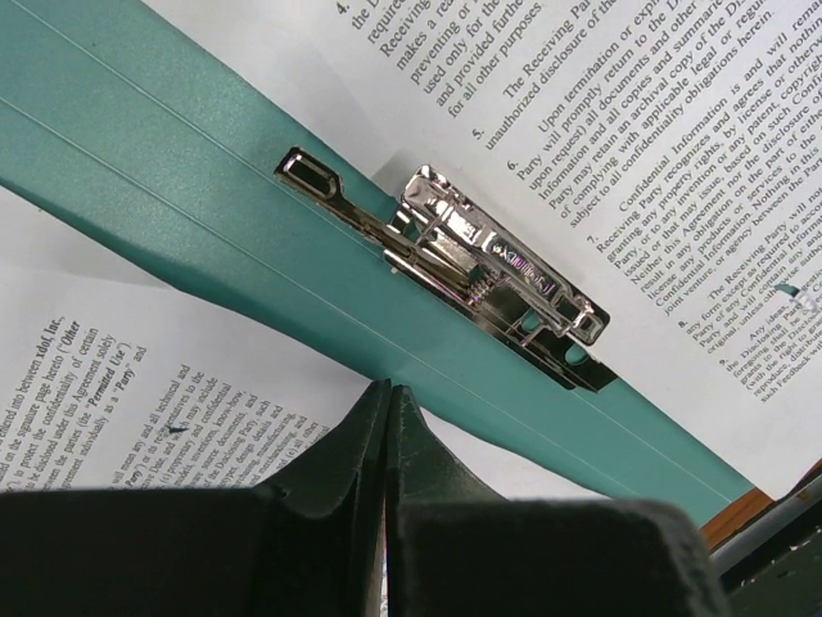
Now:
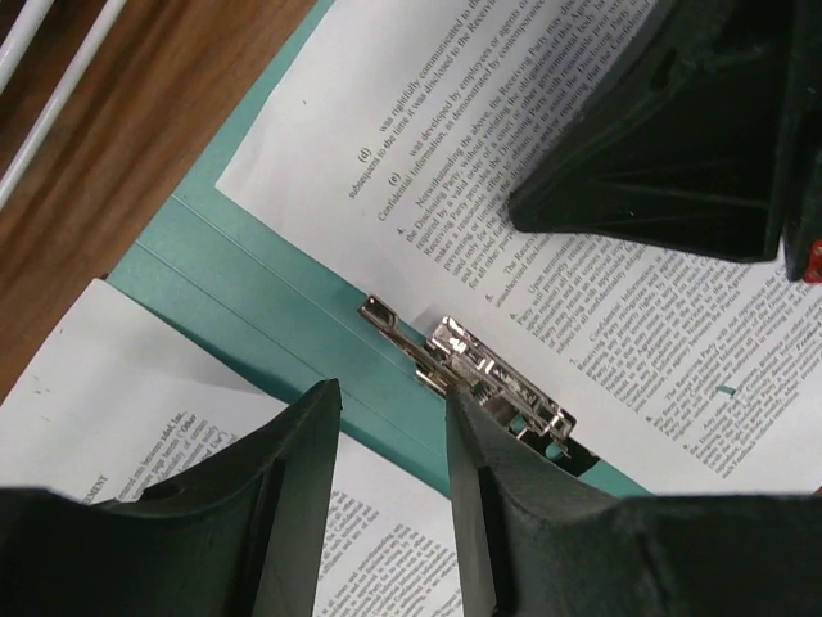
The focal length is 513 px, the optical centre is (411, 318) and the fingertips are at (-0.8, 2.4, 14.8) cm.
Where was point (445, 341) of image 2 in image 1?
[419, 204]
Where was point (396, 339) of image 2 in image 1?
[344, 213]
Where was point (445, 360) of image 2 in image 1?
[424, 235]
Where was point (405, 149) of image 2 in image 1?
out of view
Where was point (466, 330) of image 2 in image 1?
[451, 185]
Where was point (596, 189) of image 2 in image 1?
out of view
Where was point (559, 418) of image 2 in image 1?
[587, 314]
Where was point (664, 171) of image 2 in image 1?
out of view
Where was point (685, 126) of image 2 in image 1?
out of view
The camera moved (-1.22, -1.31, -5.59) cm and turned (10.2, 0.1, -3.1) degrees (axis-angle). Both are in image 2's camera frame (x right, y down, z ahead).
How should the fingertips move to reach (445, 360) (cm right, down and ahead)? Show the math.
Same point in image 1: (424, 235)
Lens distortion: small
Corrected for the turn = (424, 235) rotated by (-10.2, -0.1, 3.1) degrees = (425, 328)
Shift in y = 328 - 360 = -32 px
Pixels from centre = 328 - 318 = 10 px
Depth = (focal length * move down - pixels from centre * move ahead) / shift = (513 * (-1.31) - 10 * (-5.59)) / (-32) = (-672.03 - (-55.9)) / (-32) = -616.13 / (-32) = 19.3 cm
Right of the camera = (x - centre x) * depth / focal length = (445 - 411) * 19.3 / 513 = 1.3 cm
Down from the camera = (y - centre y) * depth / focal length = (360 - 318) * 19.3 / 513 = 1.6 cm
Offset = (right, down, depth) - fingertips = (1.3, 1.6, 19.3) - (-0.8, 2.4, 14.8) = (2.1, -0.8, 4.5) cm
Between the fingers? no
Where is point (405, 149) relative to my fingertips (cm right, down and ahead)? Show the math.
Same point in image 1: out of view, so can't triangulate
Estimated depth ~ 18.3 cm
Right of the camera = (x - centre x) * depth / focal length = (405 - 411) * 18.3 / 513 = -0.2 cm
Down from the camera = (y - centre y) * depth / focal length = (149 - 318) * 18.3 / 513 = -6.0 cm
Offset = (right, down, depth) - fingertips = (-0.2, -6.0, 18.3) - (-0.8, 2.4, 14.8) = (0.6, -8.4, 3.5) cm
Between the fingers? no
